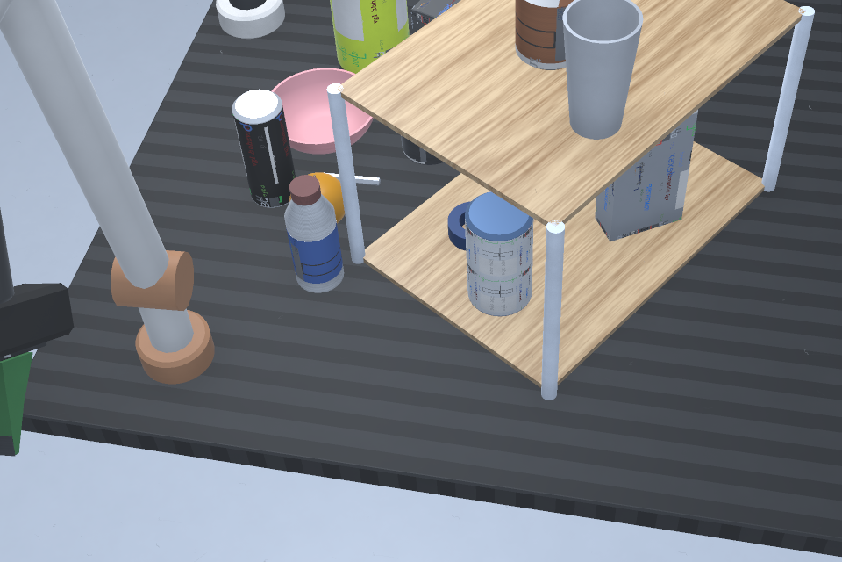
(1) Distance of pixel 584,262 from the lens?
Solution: 1.32 m
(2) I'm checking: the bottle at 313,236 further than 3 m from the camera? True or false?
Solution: False
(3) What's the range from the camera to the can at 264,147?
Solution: 1.33 m
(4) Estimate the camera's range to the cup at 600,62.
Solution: 1.03 m
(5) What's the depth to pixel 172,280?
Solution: 1.15 m
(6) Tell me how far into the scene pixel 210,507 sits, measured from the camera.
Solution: 2.25 m
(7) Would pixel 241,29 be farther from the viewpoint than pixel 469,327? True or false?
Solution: True
